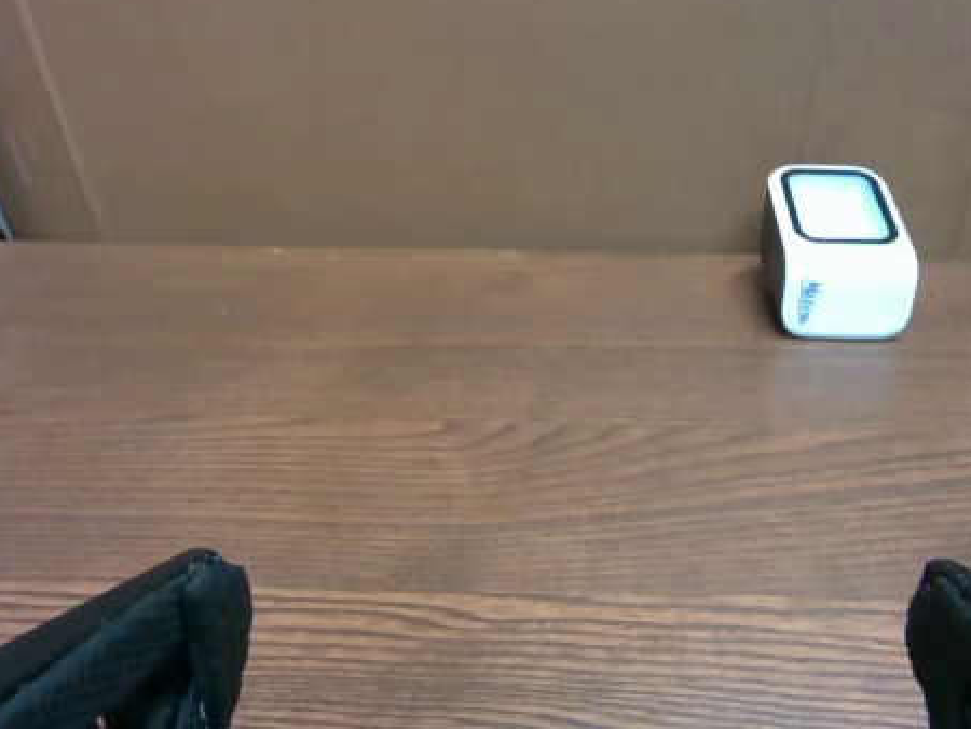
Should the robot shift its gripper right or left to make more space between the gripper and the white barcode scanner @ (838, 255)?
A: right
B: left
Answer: B
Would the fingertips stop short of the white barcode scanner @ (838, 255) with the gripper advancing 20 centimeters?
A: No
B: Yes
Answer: B
